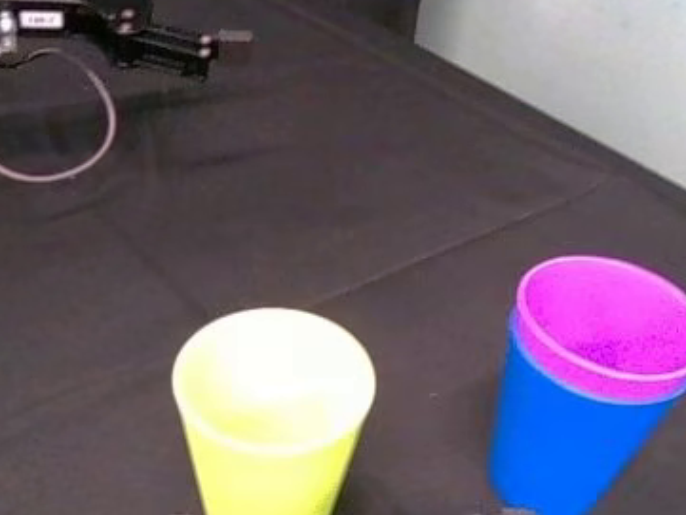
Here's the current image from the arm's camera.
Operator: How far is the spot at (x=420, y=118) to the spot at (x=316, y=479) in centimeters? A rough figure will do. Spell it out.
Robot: forty centimetres
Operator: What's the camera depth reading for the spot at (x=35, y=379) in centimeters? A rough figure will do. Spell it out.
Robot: thirty-three centimetres
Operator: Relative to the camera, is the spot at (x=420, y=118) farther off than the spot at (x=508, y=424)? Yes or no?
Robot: yes
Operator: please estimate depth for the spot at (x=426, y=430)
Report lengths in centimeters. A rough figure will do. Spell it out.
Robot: thirty-three centimetres
